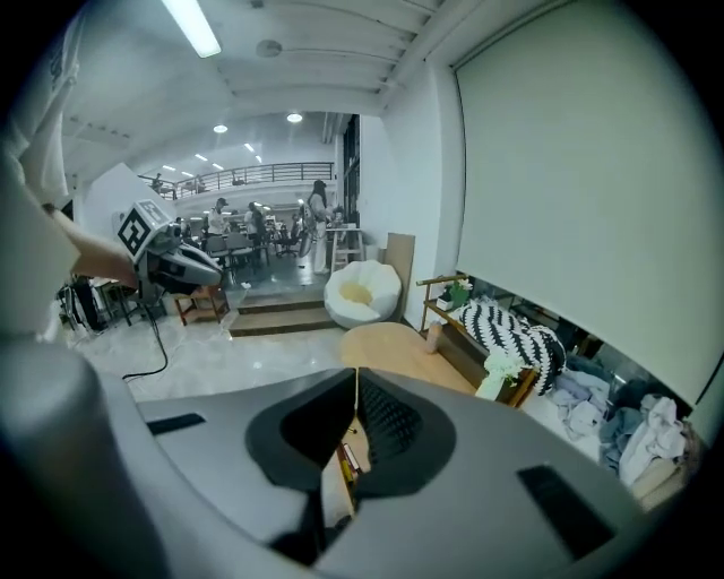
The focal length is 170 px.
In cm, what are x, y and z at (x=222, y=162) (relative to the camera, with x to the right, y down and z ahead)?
(-305.3, -281.6, 273.6)

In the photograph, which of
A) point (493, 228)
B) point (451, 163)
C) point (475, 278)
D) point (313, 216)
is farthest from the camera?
point (313, 216)

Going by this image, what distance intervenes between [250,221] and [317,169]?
1.907m

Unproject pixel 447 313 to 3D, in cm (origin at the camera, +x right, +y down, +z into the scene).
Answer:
(46.3, 13.9, 82.0)

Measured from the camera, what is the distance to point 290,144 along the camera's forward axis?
308.2cm

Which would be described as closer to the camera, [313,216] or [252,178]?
[313,216]

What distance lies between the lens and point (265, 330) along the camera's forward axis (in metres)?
1.737

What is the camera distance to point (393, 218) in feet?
6.486

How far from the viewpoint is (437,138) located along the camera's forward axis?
1.016 m

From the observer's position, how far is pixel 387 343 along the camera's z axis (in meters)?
0.953

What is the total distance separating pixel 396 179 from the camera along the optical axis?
5.794ft

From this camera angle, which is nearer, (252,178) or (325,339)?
(325,339)

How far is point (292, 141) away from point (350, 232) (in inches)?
116.55

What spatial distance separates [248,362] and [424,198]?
7.113ft

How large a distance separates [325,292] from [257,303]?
908 mm

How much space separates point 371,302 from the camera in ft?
6.091

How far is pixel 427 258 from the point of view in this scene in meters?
1.417

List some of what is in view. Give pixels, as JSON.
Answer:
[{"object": "striped cushion", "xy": [510, 327]}]
